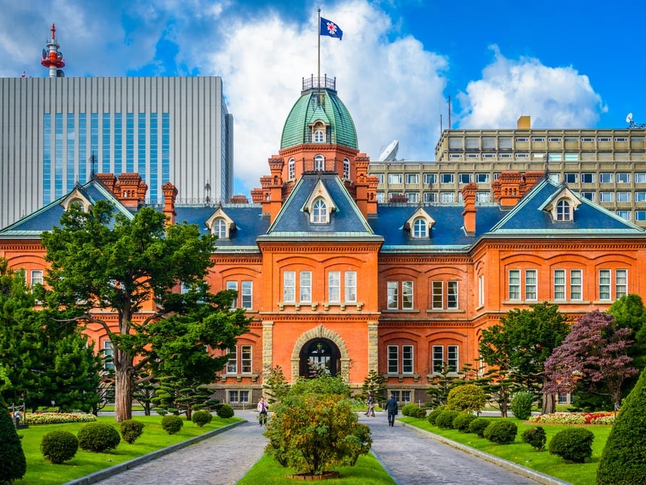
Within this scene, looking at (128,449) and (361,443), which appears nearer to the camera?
(361,443)

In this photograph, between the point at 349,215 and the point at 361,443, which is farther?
the point at 349,215

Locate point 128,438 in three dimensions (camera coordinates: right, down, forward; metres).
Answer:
(-6.17, 6.24, 27.96)

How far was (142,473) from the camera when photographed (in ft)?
74.1

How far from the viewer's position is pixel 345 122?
6913 cm

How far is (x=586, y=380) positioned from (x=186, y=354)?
17509 millimetres

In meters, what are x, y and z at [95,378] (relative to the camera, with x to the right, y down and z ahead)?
(-10.60, 6.33, 40.98)

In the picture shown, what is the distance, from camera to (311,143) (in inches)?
2645

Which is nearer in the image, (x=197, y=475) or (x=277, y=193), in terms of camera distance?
(x=197, y=475)

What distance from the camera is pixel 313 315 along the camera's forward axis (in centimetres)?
5516

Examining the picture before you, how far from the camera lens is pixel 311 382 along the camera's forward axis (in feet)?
71.5

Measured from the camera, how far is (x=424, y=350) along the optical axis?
59420 mm

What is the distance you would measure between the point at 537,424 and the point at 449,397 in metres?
4.73

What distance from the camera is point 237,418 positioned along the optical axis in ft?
152

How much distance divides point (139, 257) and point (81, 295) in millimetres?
3442

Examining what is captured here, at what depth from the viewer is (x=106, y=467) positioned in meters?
22.5

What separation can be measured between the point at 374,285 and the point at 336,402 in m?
34.7

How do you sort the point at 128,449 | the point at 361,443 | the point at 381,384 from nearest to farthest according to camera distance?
the point at 361,443
the point at 128,449
the point at 381,384

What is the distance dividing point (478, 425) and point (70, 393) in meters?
17.9

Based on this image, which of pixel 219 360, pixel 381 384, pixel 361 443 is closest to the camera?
pixel 361 443

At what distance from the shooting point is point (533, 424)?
3596 centimetres

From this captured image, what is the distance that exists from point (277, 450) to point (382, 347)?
39326 mm

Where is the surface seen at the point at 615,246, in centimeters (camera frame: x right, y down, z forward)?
(1810, 23, 5457)
